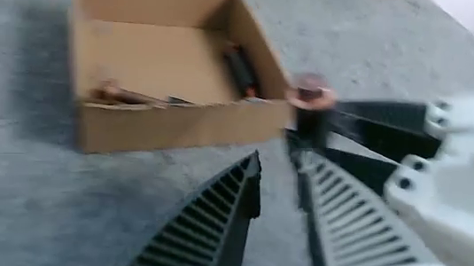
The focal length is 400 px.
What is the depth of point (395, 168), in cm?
15.9
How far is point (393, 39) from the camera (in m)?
0.56
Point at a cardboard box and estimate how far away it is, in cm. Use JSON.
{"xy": [152, 35], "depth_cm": 37.8}
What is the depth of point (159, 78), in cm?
34.0
